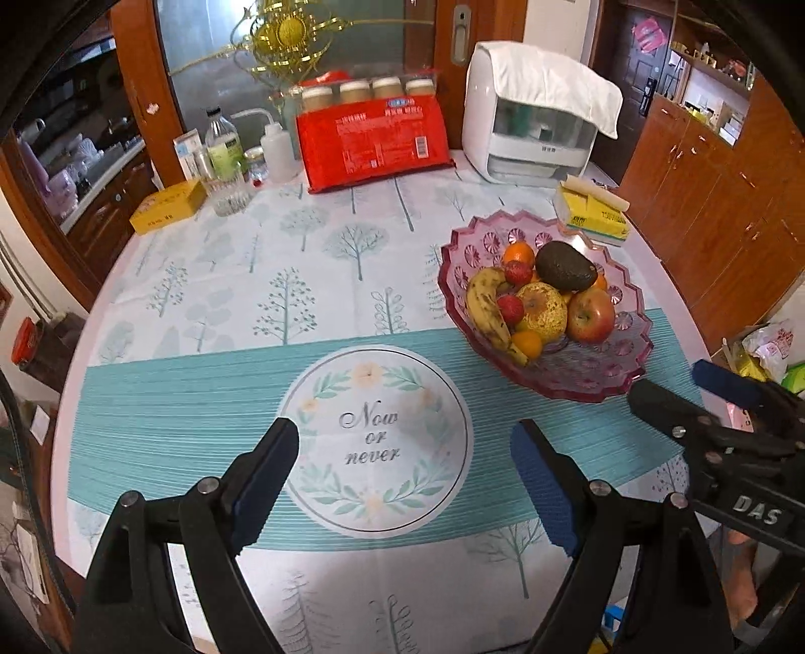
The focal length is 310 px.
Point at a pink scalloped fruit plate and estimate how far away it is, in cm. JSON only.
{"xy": [568, 371], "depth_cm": 30.7}
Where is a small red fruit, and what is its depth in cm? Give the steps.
Location: (509, 305)
Opposite edges: (506, 294), (517, 322)
Size in the image = √((517 - 506)² + (322 - 294)²) = 30 px
Real size ≈ 3.2 cm
Depth = focal length · real size / size in the image = 310 · 3.2 / 30 = 33.1 cm
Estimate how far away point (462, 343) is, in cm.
35.4
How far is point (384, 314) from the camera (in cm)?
37.4
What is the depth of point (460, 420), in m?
0.306
